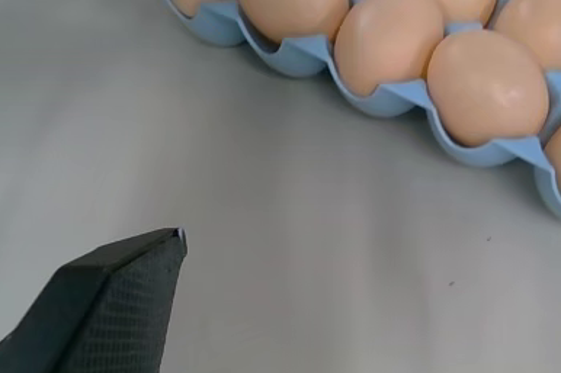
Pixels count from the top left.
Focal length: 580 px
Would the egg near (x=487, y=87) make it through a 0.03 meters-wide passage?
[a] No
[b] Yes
a
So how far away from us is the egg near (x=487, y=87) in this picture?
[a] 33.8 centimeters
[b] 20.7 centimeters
b
